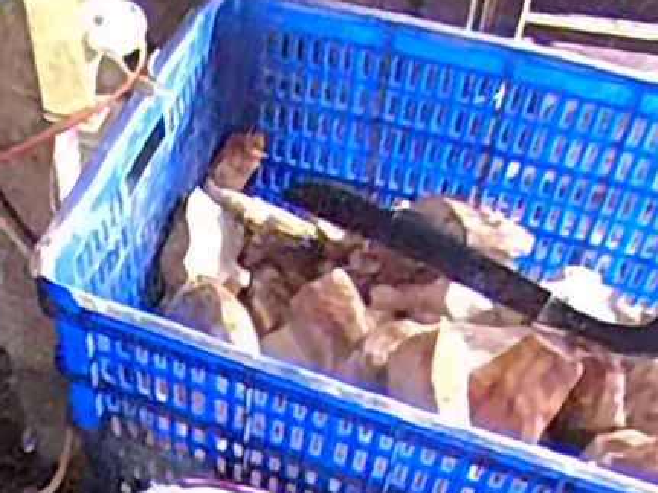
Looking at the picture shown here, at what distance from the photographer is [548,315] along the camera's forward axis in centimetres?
103.0

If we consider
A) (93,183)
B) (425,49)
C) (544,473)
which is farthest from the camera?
(425,49)

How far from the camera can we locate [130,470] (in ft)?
3.137

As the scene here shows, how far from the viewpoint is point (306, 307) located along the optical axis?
103.3 centimetres

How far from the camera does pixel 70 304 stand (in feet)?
2.597

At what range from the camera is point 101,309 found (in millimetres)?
768

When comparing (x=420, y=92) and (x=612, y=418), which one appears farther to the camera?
(x=420, y=92)

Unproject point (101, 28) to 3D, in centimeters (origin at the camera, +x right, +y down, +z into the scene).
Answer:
(-14.7, -14.0, 69.7)

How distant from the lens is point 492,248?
1.115 metres

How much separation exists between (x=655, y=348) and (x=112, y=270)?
1.656ft

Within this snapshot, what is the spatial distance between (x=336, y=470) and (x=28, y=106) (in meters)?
0.361

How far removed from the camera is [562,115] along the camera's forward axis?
105.6 cm

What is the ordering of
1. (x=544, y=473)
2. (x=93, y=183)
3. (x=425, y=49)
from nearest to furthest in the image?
(x=544, y=473), (x=93, y=183), (x=425, y=49)

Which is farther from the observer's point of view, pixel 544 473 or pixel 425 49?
pixel 425 49

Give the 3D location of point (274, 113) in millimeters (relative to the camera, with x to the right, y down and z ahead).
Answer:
(-60, -139, 1154)

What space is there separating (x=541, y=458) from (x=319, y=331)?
35.6 cm

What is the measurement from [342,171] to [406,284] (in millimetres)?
156

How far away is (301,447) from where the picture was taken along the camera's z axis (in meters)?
0.821

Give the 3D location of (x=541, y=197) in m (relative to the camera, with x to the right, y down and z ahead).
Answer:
(0.215, -0.048, 1.124)

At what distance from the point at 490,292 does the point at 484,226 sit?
8.4 centimetres

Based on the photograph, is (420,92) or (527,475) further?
(420,92)

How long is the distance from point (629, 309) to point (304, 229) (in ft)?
1.149

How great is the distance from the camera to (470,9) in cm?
123.1
